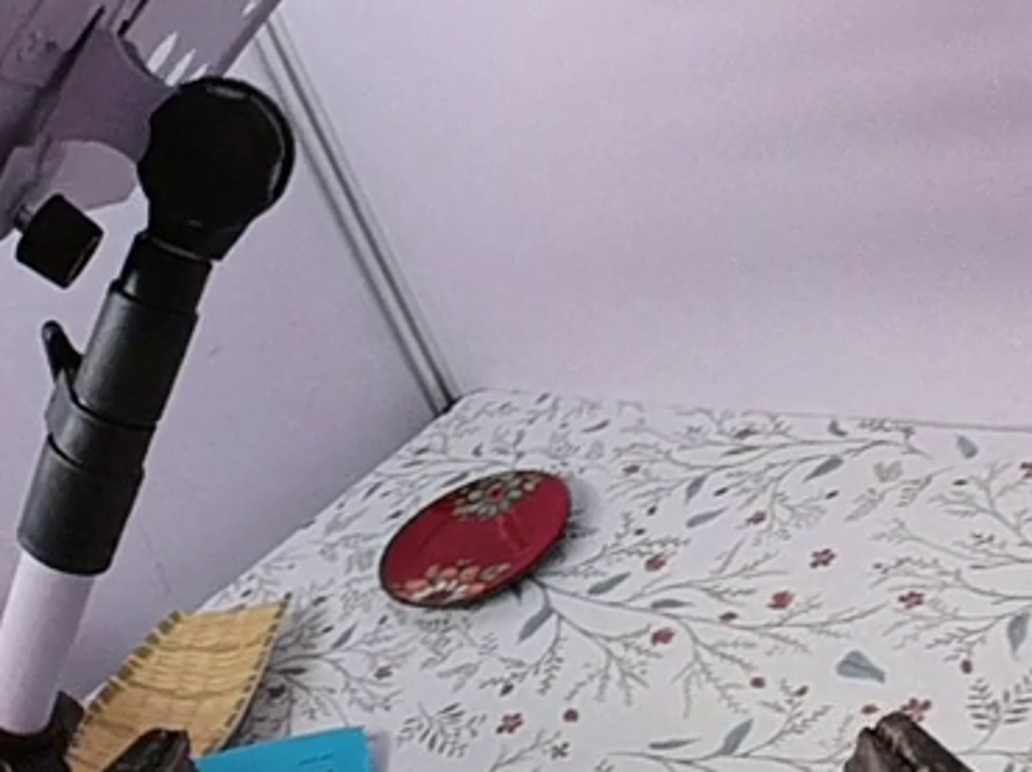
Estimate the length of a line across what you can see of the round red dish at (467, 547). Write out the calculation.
Actual span ≈ 15.6 cm
Edge pixels: (384, 587), (568, 495)
Apparent span = √((568 − 384)² + (587 − 495)²) = 206 px
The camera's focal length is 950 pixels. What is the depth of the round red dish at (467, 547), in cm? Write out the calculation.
Distance = focal length × actual span / apparent span = 950 × 15.6 / 206 = 71.9 cm
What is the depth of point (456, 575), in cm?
68.4
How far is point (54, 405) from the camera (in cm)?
19.9
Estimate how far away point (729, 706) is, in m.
0.468
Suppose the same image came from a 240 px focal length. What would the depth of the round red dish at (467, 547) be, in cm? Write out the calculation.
Distance = focal length × actual span / apparent span = 240 × 15.6 / 206 = 18.2 cm
